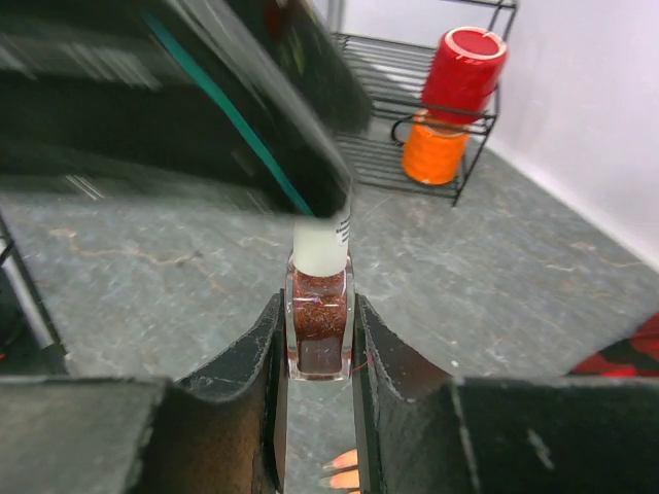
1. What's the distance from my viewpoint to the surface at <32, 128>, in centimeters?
I'd say 6.9cm.
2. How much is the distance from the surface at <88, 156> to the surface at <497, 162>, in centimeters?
That's roughly 71.8cm.
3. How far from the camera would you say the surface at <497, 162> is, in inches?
27.3in from the camera.
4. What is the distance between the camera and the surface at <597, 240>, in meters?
Roughly 0.608m from the viewpoint.
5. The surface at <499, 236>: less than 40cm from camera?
no
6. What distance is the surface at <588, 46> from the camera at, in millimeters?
The camera is 543mm from the surface at <588, 46>.
